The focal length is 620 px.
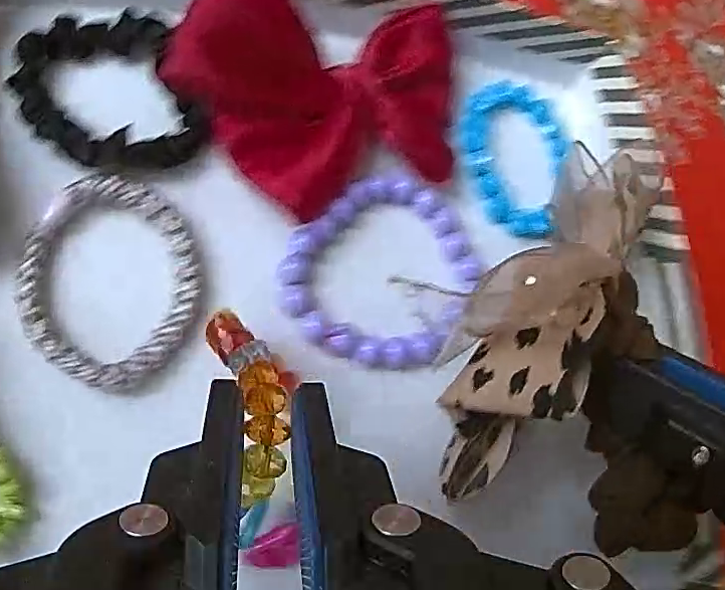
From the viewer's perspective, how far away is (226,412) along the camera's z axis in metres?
0.11

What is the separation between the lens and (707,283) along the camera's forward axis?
0.27m

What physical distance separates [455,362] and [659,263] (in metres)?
0.09

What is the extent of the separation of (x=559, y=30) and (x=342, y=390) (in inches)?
6.71

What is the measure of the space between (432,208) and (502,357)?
84mm

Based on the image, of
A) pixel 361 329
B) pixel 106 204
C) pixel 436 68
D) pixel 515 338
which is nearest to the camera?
pixel 515 338

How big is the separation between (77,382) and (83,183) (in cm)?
6.0

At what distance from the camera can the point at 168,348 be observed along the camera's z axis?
0.17 metres

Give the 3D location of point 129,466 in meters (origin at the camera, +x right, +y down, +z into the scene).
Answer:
(-0.063, 0.048, 0.158)

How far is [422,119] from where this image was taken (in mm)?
212

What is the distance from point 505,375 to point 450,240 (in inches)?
3.24

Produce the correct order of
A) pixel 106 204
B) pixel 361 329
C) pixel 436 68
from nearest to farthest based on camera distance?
pixel 106 204
pixel 361 329
pixel 436 68

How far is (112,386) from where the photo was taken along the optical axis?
0.529ft

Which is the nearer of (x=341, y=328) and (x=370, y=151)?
(x=341, y=328)

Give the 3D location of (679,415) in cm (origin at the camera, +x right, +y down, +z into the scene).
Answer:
(8.0, 3.1, 13.9)

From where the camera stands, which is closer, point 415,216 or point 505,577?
point 505,577

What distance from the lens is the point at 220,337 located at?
168mm

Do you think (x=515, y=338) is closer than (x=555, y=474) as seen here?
Yes

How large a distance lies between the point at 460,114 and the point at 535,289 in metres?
0.11

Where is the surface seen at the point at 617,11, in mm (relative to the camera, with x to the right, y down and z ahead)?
(157, -162, 318)

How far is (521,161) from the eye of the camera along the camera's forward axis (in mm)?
242

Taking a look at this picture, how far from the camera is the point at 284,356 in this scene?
0.18m

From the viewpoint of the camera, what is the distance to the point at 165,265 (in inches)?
7.00
